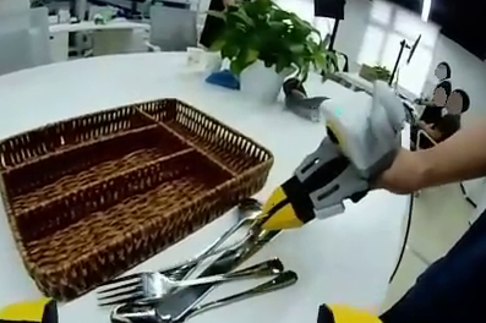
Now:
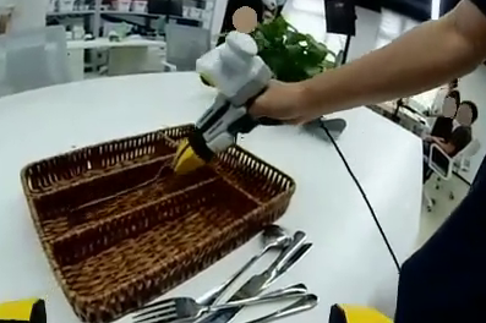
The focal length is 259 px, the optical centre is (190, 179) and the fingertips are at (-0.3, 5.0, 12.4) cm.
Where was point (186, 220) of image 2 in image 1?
[158, 193]
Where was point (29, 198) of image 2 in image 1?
out of view
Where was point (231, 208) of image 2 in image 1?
[206, 181]
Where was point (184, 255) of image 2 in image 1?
[150, 225]
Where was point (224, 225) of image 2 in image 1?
[196, 197]
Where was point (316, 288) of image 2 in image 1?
[295, 264]
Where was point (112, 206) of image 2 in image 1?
[81, 179]
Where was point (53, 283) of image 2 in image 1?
[16, 256]
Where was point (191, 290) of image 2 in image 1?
[160, 264]
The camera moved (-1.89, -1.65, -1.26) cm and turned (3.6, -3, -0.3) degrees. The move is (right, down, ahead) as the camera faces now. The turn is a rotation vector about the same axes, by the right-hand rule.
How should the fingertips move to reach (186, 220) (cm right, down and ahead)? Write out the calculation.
In image 1: (158, 193)
Lens distortion: small
Without the rotation = (158, 193) rotated by (-3.6, 3, 0.3) degrees = (171, 209)
Shift in x = 171 − 186 = -15 px
Pixels from centre = 171 − 190 = -19 px
Depth = (focal length × move right − pixels from centre × move ahead) / shift = (259 × (-1.89) − (-19) × (-1.26)) / (-15) = (-489.51 − 23.94) / (-15) = -513.45 / (-15) = 34.2 cm
Right of the camera = (x − centre x) × depth / focal length = (186 − 190) × 34.2 / 259 = -0.5 cm
Down from the camera = (y − centre y) × depth / focal length = (220 − 179) × 34.2 / 259 = 5.4 cm
Offset = (right, down, depth) − fingertips = (-0.5, 5.4, 34.2) − (-0.3, 5.0, 12.4) = (-0.2, 0.4, 21.8) cm
Between the fingers? no
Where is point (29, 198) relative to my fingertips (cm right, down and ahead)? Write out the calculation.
In image 1: out of view, so can't triangulate
Depth ≈ 27.0 cm
Right of the camera ≈ -19.5 cm
Down from the camera ≈ 2.4 cm
Offset = (right, down, depth) − fingertips = (-19.5, 2.4, 27.0) − (-0.3, 5.0, 12.4) = (-19.2, -2.6, 14.6) cm
Between the fingers? no
